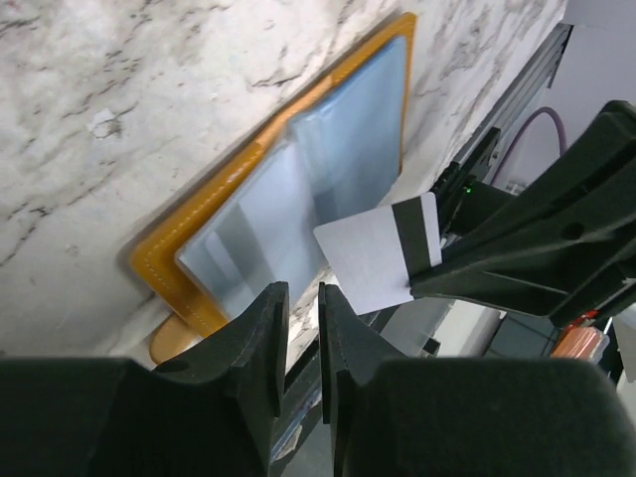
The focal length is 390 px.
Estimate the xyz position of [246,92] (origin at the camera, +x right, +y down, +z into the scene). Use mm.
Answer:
(-24, -49, 128)

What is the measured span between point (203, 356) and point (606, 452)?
0.225 feet

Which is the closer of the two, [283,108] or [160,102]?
[160,102]

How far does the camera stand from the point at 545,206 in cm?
18.6

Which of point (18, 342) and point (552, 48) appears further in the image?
point (552, 48)

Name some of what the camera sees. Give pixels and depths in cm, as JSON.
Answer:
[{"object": "mustard-orange bifold card holder", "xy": [348, 139], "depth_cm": 17.7}]

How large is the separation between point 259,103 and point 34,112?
0.069 meters

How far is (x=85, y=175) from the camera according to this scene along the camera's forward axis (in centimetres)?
9.8

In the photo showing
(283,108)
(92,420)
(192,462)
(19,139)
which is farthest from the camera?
(283,108)

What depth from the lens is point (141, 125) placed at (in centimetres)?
10.3

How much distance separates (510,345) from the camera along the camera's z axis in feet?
7.498

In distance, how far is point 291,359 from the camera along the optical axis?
0.267 m

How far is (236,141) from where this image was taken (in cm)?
13.4

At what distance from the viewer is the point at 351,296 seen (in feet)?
0.710

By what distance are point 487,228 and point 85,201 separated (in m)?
0.177

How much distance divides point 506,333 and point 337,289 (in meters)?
2.511

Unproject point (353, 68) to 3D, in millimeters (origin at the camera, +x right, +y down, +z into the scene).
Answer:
(13, -72, 160)

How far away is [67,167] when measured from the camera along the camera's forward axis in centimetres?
9.3
